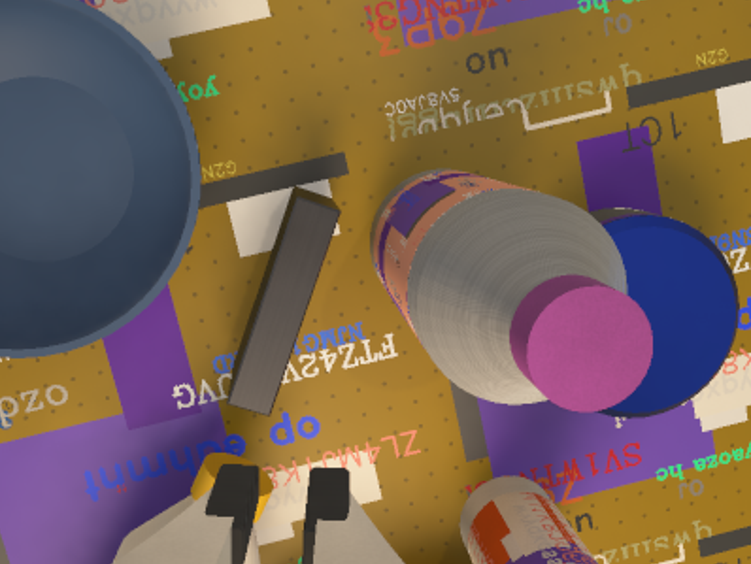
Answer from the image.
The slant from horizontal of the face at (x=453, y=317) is 59°.
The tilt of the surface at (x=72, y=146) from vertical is 90°.
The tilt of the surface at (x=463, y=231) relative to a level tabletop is 61°.
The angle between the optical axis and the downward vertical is 14°.
